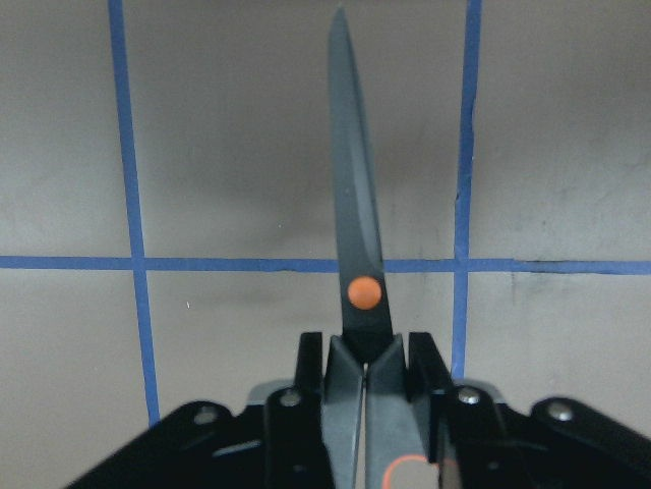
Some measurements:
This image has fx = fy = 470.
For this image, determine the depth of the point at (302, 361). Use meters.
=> 0.128 meters
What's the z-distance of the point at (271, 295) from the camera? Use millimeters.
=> 350 millimeters
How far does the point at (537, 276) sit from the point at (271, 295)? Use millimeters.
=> 194 millimeters
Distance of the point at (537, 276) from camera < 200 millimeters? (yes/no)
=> no
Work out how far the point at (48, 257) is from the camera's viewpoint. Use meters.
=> 0.355 meters
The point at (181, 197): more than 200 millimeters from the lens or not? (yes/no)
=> yes
